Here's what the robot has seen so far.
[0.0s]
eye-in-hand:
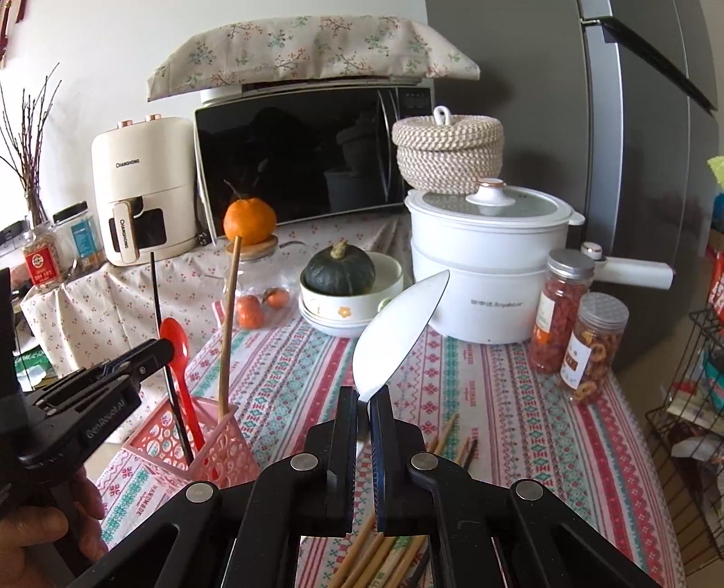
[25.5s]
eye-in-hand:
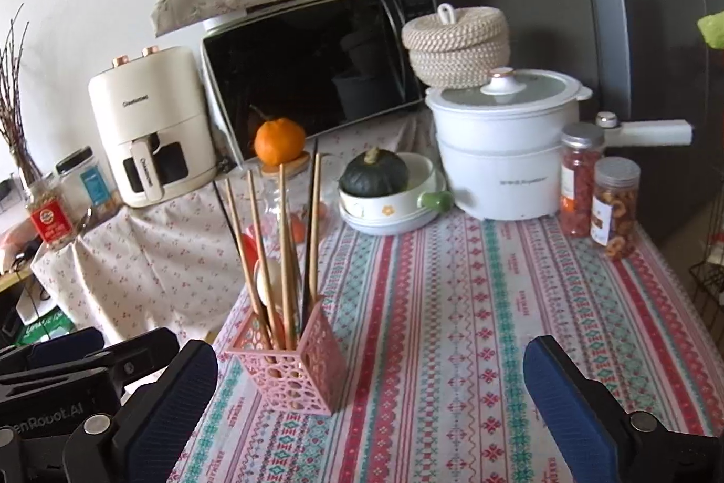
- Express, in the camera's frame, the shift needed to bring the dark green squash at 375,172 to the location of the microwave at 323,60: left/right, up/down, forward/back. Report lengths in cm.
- left by 9.7 cm; up by 22.9 cm; forward by 9.7 cm
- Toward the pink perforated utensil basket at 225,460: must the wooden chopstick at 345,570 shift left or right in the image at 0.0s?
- left
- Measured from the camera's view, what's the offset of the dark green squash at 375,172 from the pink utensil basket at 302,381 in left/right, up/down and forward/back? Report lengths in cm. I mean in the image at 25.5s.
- right by 6.8 cm; up by 22.0 cm; forward by 25.0 cm
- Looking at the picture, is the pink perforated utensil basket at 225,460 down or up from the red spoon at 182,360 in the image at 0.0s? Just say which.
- down
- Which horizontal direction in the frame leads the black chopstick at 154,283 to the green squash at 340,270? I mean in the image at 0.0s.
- right
